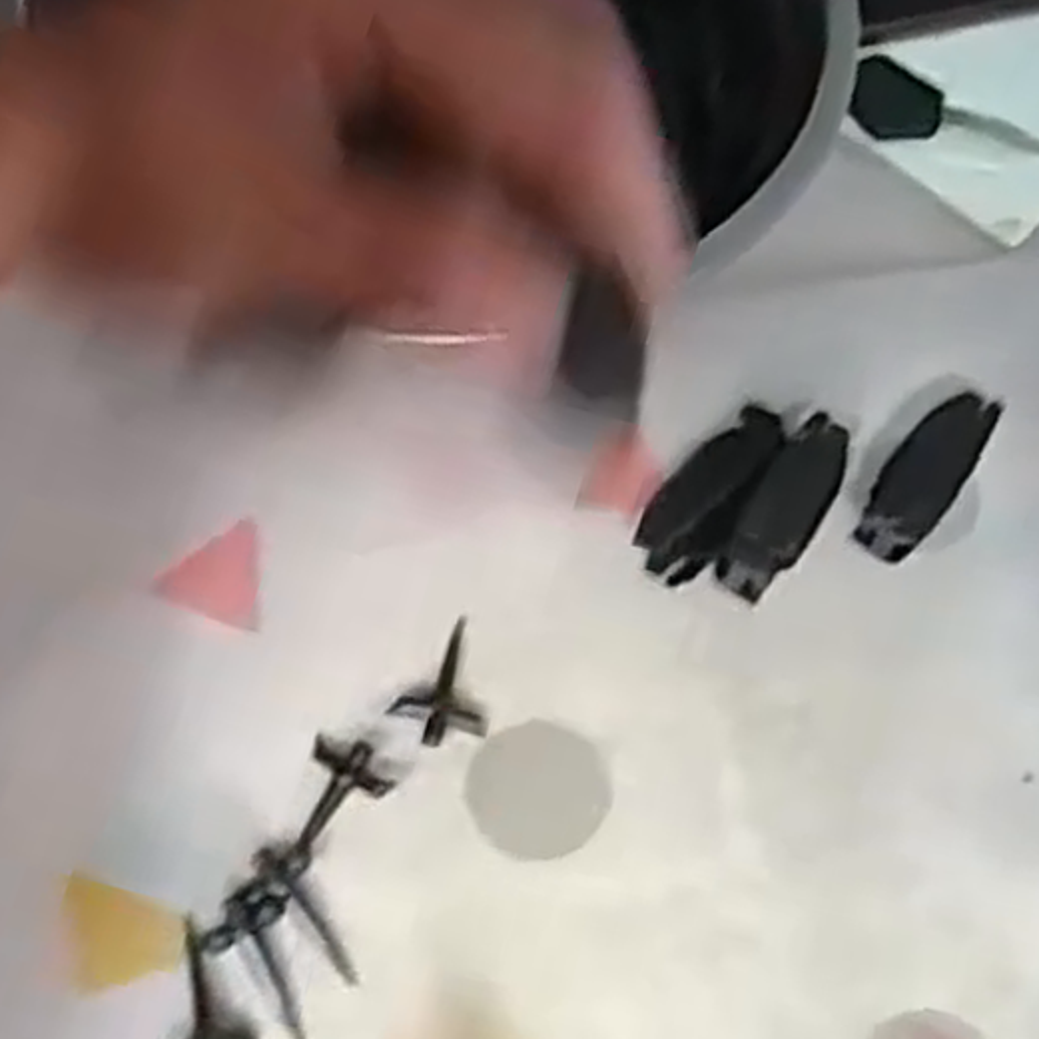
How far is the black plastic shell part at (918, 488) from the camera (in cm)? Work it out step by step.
Edges: (972, 390), (877, 559)
Physical size ≈ 4.8 cm
Size in pixels = sqrt((972 - 877)^2 + (559 - 390)^2) = 194 px
Focal length ≈ 1520 px
Depth = focal length * physical size / size in pixels = 1520 * 4.8 / 194 = 37.6 cm
